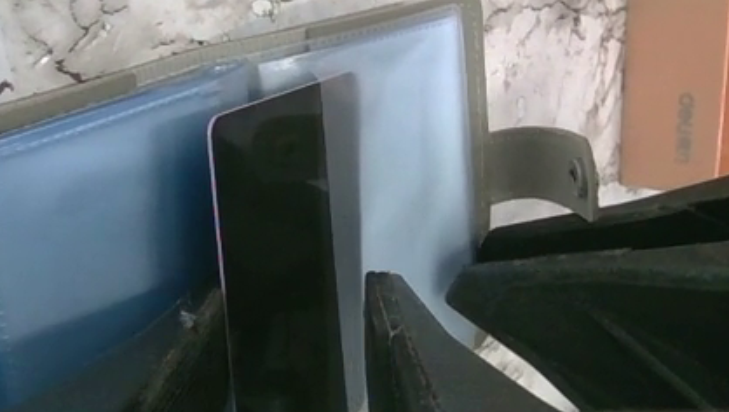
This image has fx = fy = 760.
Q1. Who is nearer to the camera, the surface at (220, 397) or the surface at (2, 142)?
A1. the surface at (2, 142)

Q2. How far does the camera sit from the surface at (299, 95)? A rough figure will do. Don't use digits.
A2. one hundred forty-six millimetres

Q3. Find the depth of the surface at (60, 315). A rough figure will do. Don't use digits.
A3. one hundred eighteen millimetres

